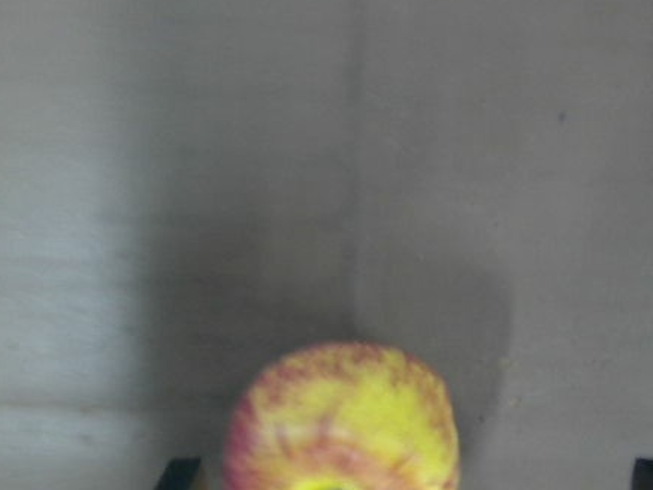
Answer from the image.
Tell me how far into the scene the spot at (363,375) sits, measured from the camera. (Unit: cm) Around 14.8 cm.
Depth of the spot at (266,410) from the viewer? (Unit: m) Around 0.146 m.
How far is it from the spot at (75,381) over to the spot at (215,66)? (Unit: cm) Around 10.1 cm.
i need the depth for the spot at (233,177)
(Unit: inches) Around 7.6 in.
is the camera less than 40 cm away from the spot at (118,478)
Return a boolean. True
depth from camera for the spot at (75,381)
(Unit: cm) Around 20.9 cm.
